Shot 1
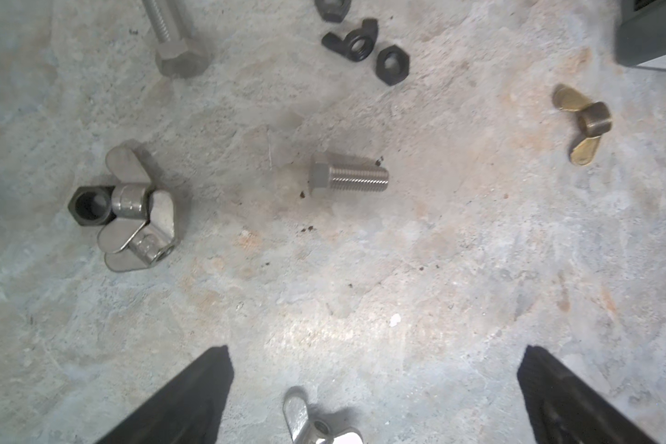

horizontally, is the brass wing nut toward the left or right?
right

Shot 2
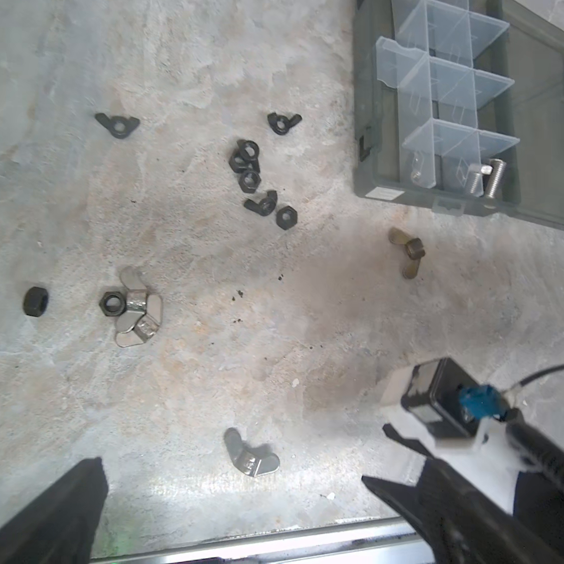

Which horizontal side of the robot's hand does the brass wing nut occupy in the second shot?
right

